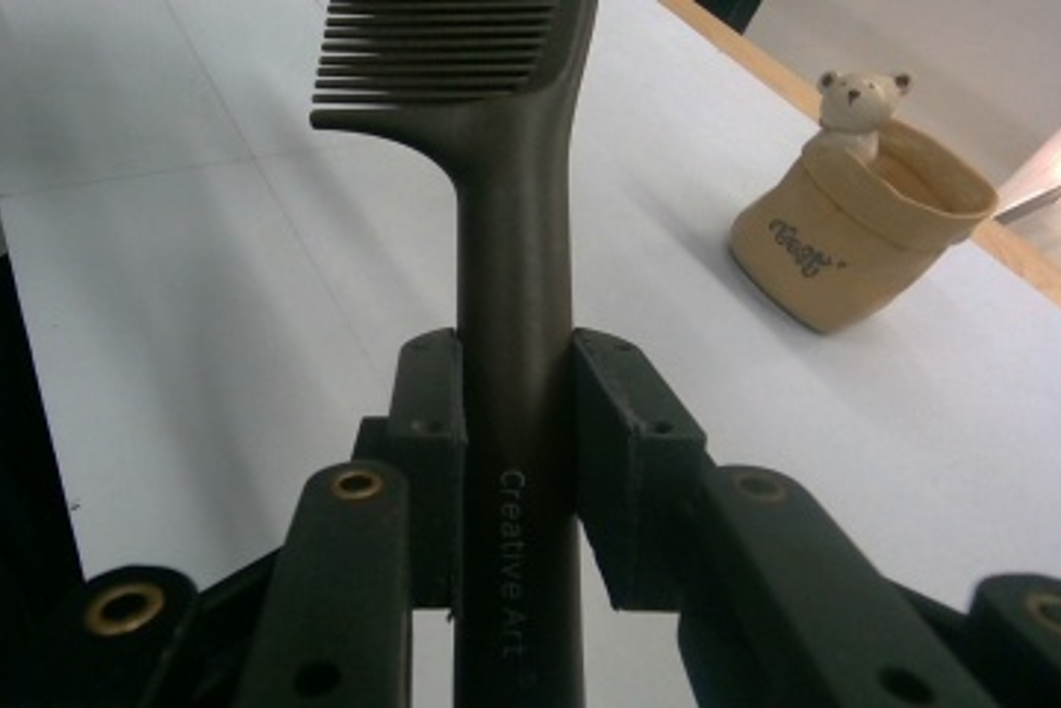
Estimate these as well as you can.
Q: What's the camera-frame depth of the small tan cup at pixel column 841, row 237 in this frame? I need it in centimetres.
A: 27.9 cm
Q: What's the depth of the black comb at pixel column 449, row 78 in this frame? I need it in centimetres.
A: 9.4 cm
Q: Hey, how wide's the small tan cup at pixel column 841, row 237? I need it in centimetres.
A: 7.1 cm
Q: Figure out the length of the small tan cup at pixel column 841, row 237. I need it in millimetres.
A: 100 mm
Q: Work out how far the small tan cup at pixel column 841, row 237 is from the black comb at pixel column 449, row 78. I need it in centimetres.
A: 25.1 cm
